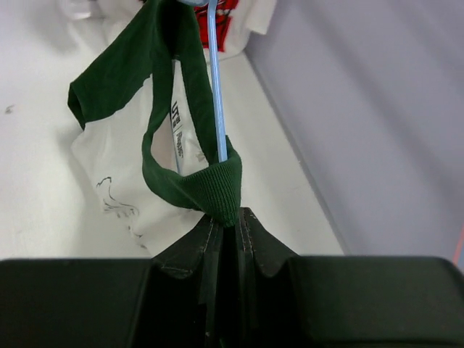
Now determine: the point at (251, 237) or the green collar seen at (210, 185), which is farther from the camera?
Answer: The green collar seen at (210, 185)
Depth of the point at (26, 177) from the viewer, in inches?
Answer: 17.9 inches
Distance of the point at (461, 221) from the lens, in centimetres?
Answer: 47.1 centimetres
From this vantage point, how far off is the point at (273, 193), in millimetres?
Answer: 641 millimetres
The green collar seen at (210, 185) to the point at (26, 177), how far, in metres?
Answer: 0.458 metres
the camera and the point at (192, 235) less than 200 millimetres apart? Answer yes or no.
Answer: Yes
